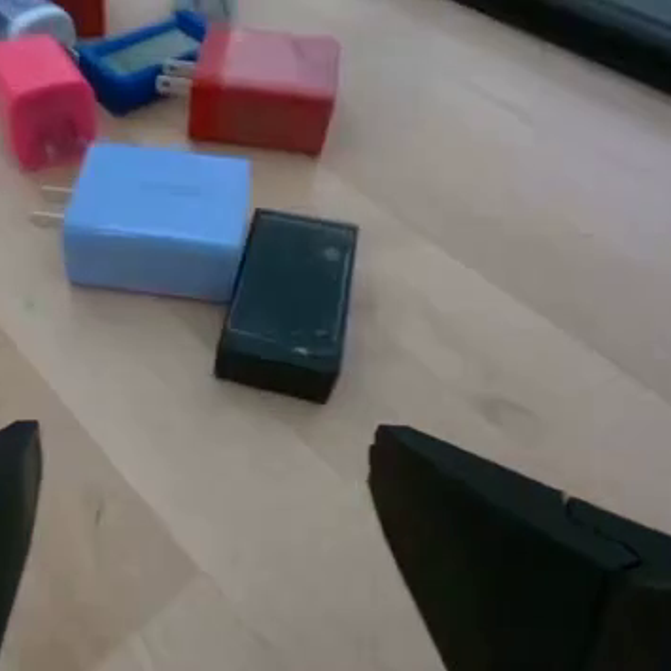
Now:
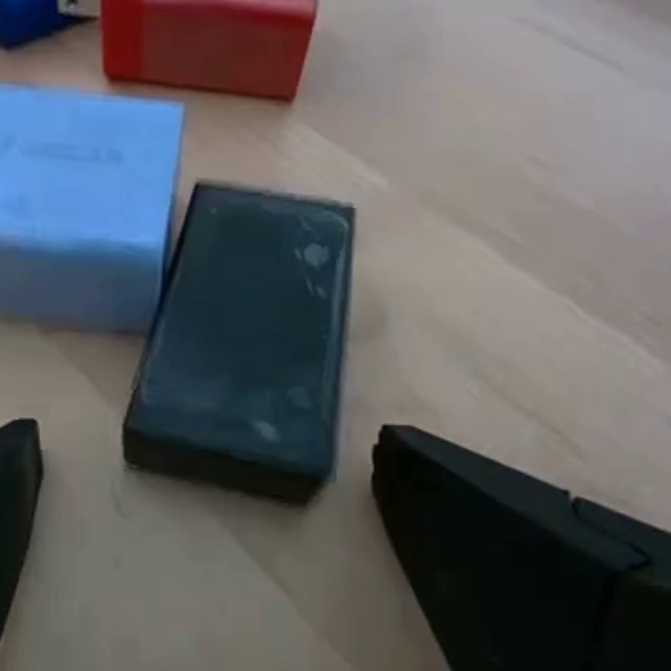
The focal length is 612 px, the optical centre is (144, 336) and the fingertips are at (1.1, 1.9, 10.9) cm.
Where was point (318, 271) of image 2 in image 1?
[333, 264]
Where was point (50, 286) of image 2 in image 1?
[168, 270]
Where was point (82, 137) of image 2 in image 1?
[186, 180]
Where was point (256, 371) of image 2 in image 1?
[295, 320]
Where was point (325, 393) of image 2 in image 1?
[336, 330]
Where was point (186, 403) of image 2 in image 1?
[255, 337]
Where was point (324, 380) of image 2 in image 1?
[335, 324]
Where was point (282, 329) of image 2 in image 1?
[311, 297]
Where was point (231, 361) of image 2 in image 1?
[281, 314]
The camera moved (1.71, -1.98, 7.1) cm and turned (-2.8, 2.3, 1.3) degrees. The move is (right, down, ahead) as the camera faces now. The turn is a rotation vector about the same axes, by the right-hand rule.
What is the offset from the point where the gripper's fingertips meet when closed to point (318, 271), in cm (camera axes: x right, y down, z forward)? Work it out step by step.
Match in image 1: (333, 264)
Lens distortion: small
With the camera's turn undone = (333, 264) rotated by (2.8, -2.3, -1.3) degrees = (306, 230)
Parallax in y = 230 - 271 = -41 px
Pixels from centre = 230 - 336 = -106 px
Depth = (focal length * move down - pixels from centre * move ahead) / parallax = (612 * (-1.98) - (-106) * 7.1) / (-41) = (-1211.76 - (-752.6)) / (-41) = -459.16 / (-41) = 11.2 cm
Right of the camera = (x - centre x) * depth / focal length = (318 - 144) * 11.2 / 612 = 3.2 cm
Down from the camera = (y - centre y) * depth / focal length = (271 - 336) * 11.2 / 612 = -1.2 cm
From the fingertips = (right, down, depth) - fingertips = (3.2, -1.2, 11.2) - (1.1, 1.9, 10.9) = (2.1, -3.1, 0.3) cm
Is that point where the fingertips would close? no
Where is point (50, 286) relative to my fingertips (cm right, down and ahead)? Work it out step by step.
Match in image 1: (168, 270)
Lens distortion: small
With the camera's turn undone = (168, 270) rotated by (2.8, -2.3, -1.3) degrees = (142, 239)
Parallax in x = 142 - 50 = 92 px
Pixels from centre = 142 - 144 = -2 px
Depth = (focal length * move right - pixels from centre * move ahead) / parallax = (612 * 1.71 - (-2) * 7.1) / 92 = (1046.52 - (-14.2)) / 92 = 1060.72 / 92 = 11.5 cm
Right of the camera = (x - centre x) * depth / focal length = (50 - 144) * 11.5 / 612 = -1.8 cm
Down from the camera = (y - centre y) * depth / focal length = (286 - 336) * 11.5 / 612 = -0.9 cm
From the fingertips = (right, down, depth) - fingertips = (-1.8, -0.9, 11.5) - (1.1, 1.9, 10.9) = (-2.9, -2.8, 0.6) cm
Is that point where the fingertips would close? no
